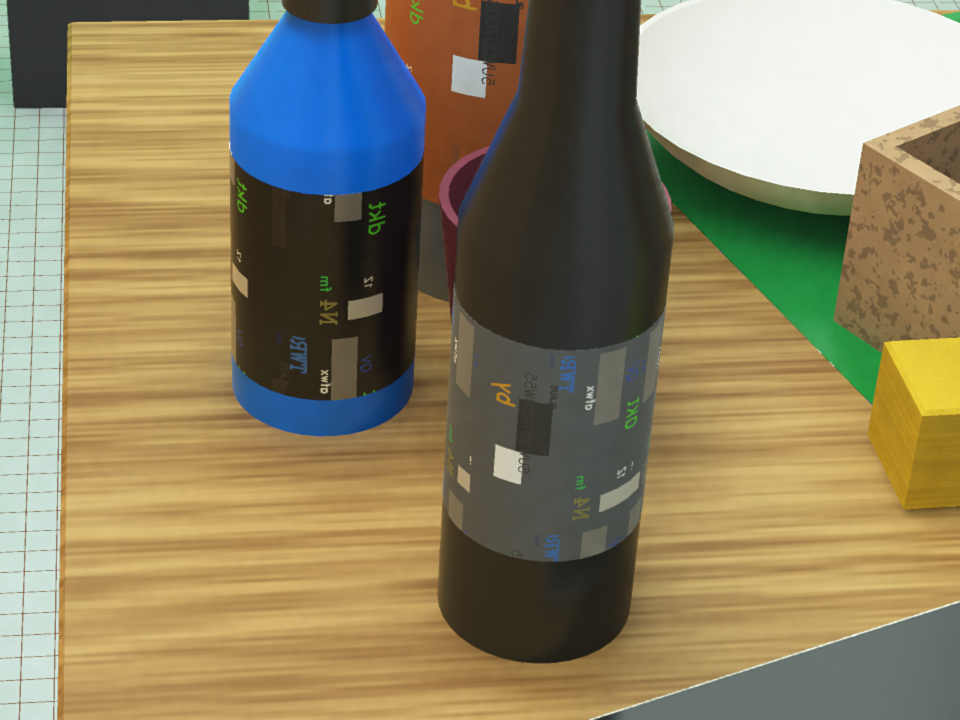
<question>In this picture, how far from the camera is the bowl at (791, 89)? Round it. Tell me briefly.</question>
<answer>Looks like 101 cm.</answer>
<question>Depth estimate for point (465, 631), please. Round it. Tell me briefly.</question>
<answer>73 cm from the camera.</answer>
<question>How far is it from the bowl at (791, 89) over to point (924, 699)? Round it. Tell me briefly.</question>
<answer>approx 37 cm</answer>
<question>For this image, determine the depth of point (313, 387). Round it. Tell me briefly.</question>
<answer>80 cm, roughly.</answer>
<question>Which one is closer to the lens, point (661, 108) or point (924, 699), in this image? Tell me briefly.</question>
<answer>Pretty sure it's point (924, 699).</answer>
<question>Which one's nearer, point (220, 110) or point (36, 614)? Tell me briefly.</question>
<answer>Looks like point (220, 110).</answer>
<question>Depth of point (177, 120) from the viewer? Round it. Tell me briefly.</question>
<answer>Around 97 cm.</answer>
